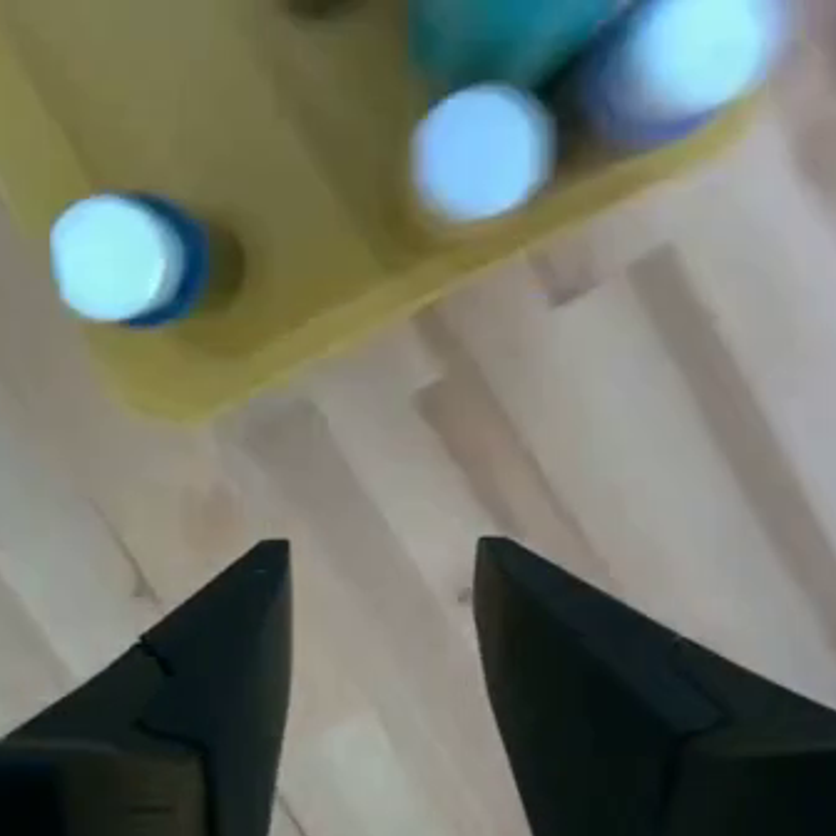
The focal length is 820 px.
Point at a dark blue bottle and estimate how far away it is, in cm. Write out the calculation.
Position in the image: (125, 257)
Opposite edges: (131, 195), (131, 327)
Span in the image = 327 − 195 = 132 px
Actual span ≈ 2.9 cm
Distance from the camera = focal length × actual span ÷ span in the image = 820 × 2.9 ÷ 132 = 18.0 cm
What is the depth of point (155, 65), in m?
0.267
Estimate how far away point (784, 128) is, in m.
0.261
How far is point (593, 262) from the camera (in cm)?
27.3
